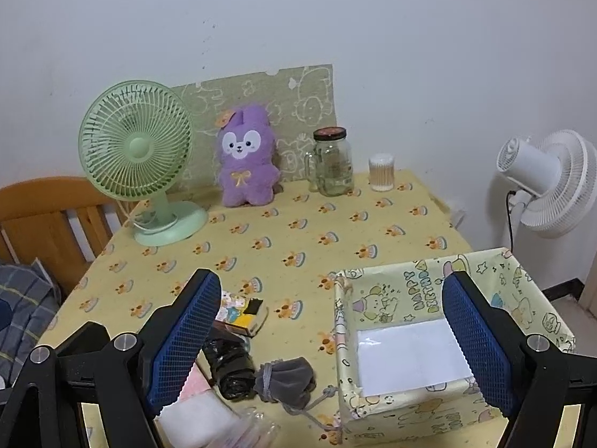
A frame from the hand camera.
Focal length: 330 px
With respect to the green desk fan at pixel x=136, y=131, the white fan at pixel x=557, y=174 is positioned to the right in the frame.
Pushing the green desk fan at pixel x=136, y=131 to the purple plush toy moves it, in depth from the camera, farther
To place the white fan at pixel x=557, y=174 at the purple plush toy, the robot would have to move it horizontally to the left in the image.
